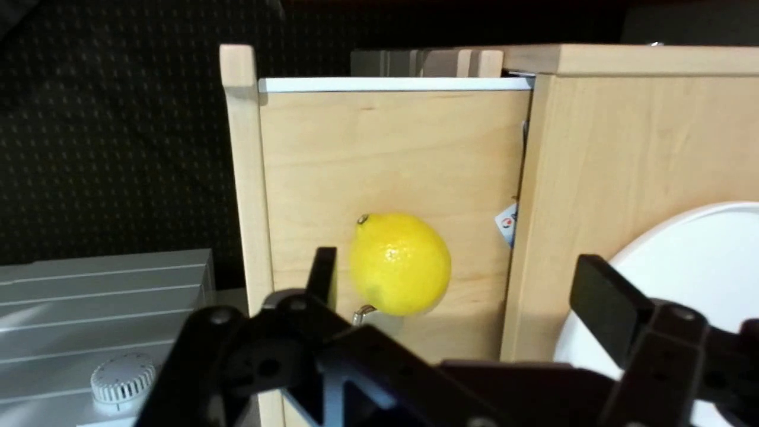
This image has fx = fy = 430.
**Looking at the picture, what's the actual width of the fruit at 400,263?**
Close to 7.3 cm.

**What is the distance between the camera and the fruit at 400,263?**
Close to 29.1 cm.

